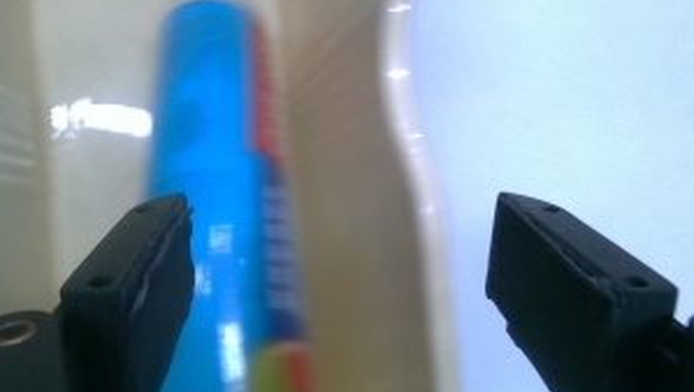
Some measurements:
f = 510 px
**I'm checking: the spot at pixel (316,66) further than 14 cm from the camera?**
Yes

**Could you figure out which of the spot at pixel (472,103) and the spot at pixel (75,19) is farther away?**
spot at pixel (472,103)

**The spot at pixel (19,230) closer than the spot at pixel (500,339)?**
Yes

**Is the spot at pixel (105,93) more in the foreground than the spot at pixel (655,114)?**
Yes

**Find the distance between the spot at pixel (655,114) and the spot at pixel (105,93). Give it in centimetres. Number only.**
38

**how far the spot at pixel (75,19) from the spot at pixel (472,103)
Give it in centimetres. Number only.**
25

